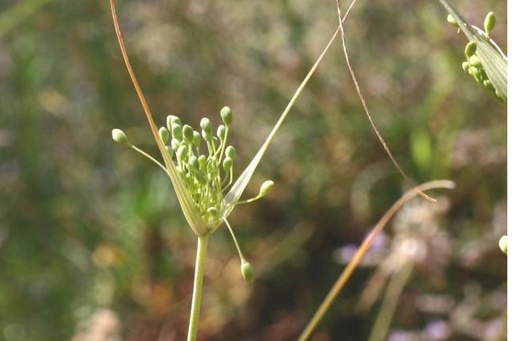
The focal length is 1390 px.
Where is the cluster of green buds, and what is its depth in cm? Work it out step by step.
Pixel: (202, 173)
Endpoints: (169, 116), (252, 278)
Size in pixels = sqrt((252 - 169)^2 + (278 - 116)^2) = 182 px
Physical size: about 4.5 cm
Depth = focal length * physical size / size in pixels = 1390 * 4.5 / 182 = 34.4 cm
